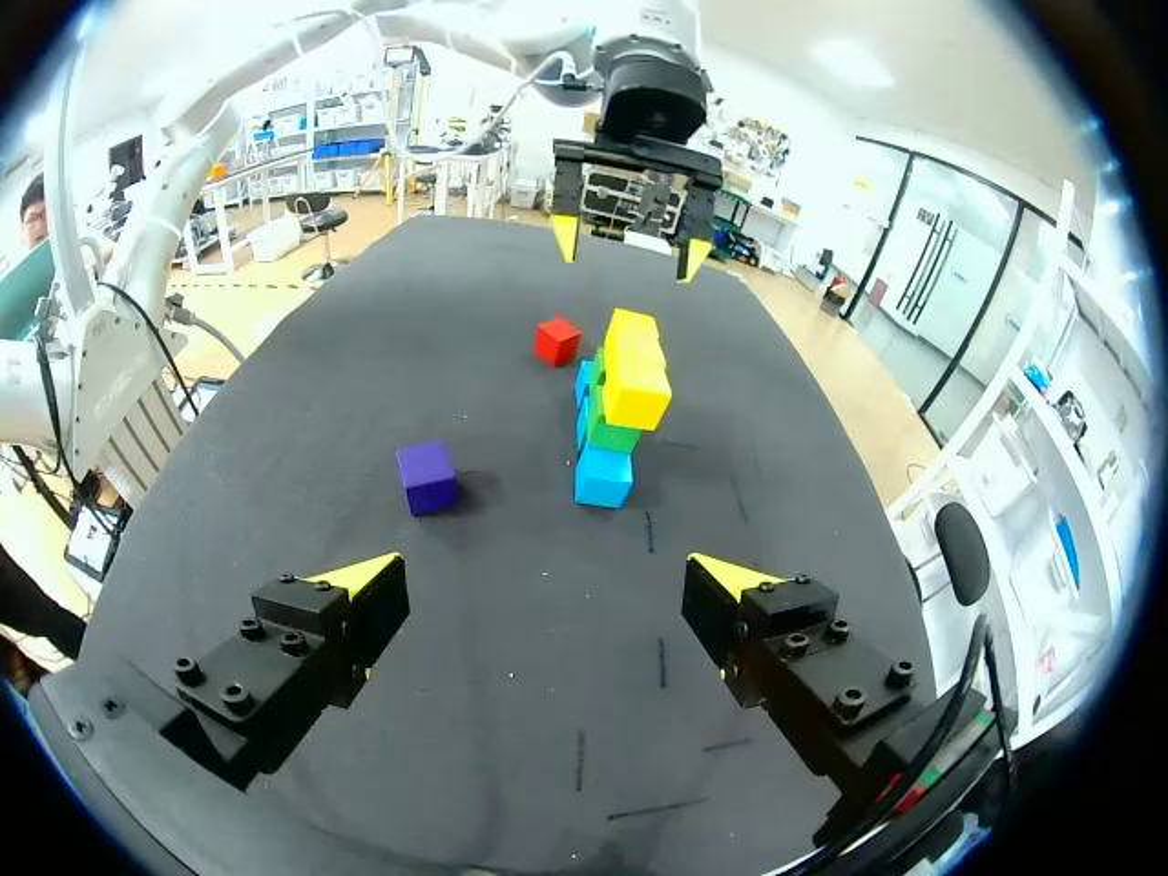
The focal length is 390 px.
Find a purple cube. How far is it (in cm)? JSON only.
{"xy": [429, 475], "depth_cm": 20.9}
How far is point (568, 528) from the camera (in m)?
0.236
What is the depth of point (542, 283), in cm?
48.1
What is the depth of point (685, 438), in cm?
31.6
